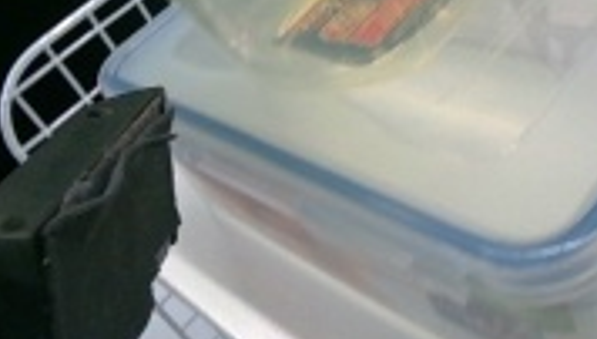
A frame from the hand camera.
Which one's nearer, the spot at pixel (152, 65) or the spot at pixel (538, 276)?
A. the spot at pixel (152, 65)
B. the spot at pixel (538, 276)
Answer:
B.
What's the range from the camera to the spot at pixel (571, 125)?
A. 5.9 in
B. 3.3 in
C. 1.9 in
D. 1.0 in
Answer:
A.
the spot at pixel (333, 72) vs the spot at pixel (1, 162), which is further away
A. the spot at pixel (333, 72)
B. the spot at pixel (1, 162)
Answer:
B.
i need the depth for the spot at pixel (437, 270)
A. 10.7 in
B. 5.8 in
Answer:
B.
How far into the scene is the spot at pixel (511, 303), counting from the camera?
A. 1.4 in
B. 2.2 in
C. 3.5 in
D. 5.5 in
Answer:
D.
